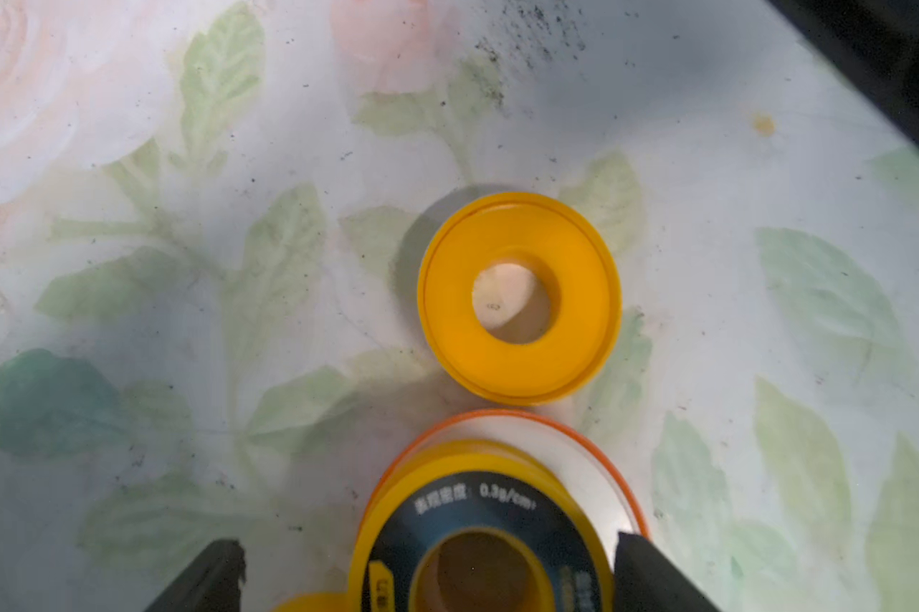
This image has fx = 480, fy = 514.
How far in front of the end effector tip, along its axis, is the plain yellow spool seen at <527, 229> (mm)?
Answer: The plain yellow spool seen at <527, 229> is 63 mm ahead.
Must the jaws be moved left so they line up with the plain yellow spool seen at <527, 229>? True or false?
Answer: false
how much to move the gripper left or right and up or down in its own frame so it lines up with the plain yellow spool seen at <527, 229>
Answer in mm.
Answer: To line the gripper up with the plain yellow spool seen at <527, 229> in its own frame, it should move 29 mm right and 36 mm up.
